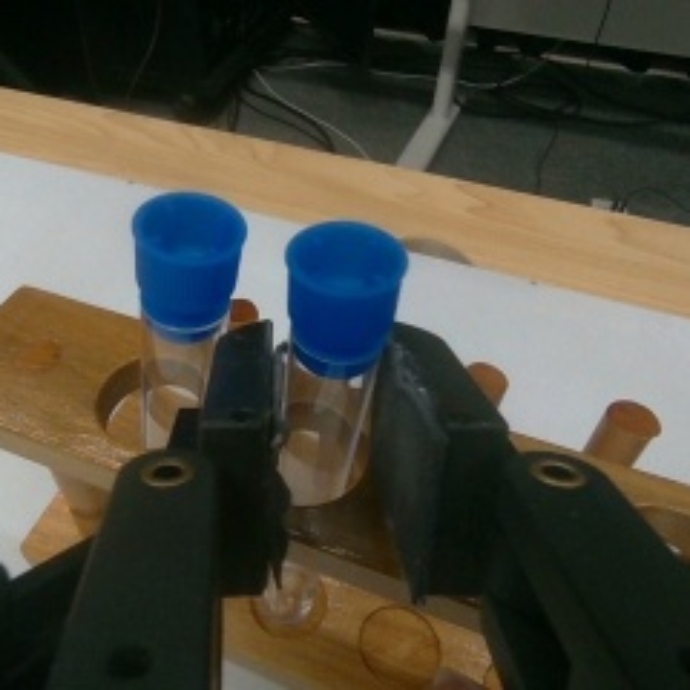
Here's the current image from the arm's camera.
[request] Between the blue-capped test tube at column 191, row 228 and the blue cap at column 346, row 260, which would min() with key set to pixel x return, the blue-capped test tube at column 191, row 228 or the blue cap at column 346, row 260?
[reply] The blue-capped test tube
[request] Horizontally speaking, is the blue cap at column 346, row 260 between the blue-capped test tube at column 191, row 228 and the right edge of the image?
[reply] Yes
